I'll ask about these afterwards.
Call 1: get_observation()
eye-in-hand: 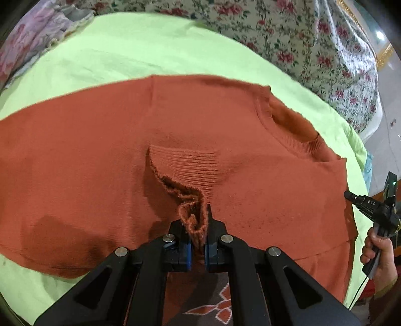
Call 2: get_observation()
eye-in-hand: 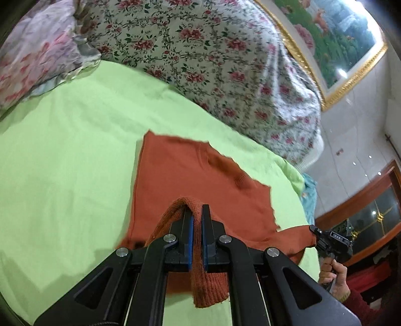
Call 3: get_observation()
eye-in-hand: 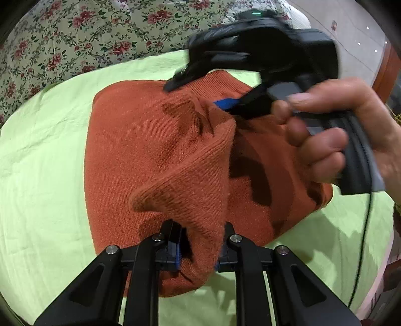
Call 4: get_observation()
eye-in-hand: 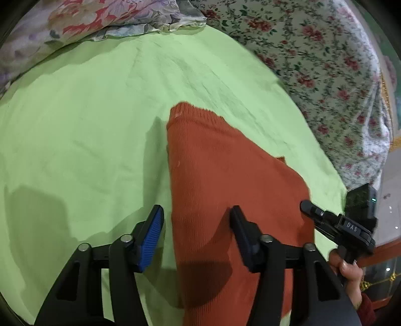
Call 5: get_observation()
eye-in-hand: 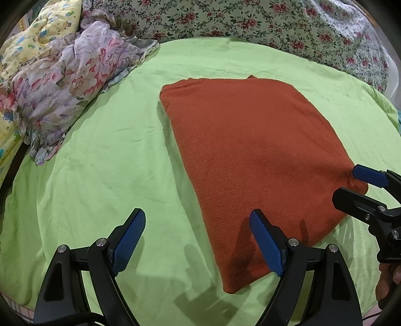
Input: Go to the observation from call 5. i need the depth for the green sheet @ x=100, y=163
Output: About 225 mm
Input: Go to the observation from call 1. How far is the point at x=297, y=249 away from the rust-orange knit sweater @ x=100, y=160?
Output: About 244 mm
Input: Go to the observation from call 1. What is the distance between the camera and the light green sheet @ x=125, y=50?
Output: About 169 mm
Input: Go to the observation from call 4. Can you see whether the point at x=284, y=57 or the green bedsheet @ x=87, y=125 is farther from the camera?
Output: The point at x=284, y=57
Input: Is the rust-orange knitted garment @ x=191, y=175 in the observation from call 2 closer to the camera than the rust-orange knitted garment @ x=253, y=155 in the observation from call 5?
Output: No
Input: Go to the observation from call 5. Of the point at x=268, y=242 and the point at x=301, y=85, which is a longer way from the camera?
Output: The point at x=301, y=85
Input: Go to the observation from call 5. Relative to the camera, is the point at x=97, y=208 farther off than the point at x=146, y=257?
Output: Yes
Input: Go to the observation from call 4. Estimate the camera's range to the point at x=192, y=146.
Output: About 143 mm
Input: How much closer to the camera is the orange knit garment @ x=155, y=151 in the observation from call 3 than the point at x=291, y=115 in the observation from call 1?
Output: 84 mm
